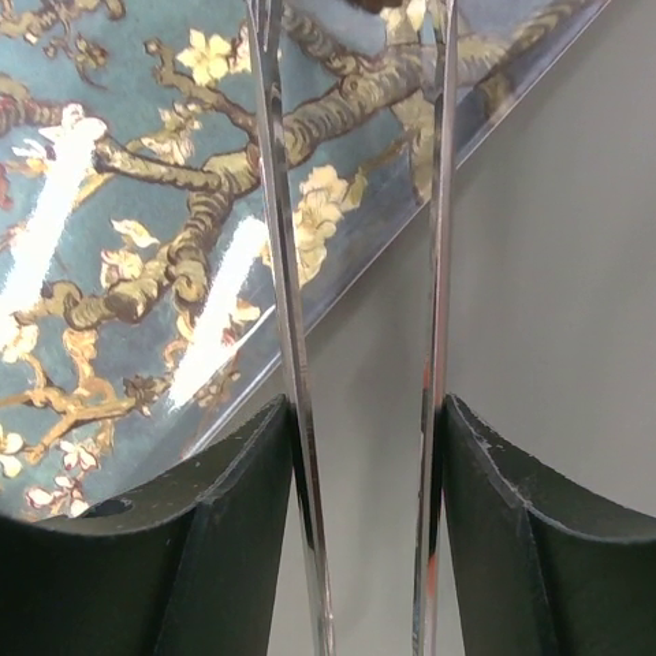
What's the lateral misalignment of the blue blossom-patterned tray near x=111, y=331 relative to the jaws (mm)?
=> 83 millimeters left
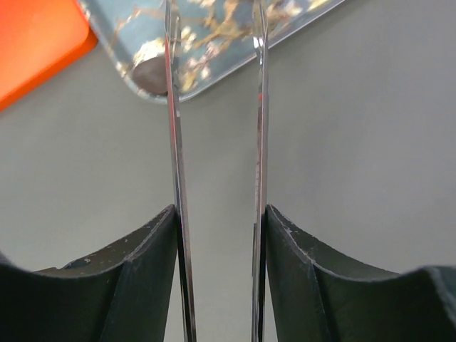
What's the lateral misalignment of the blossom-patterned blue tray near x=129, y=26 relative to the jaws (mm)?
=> 83 millimeters left
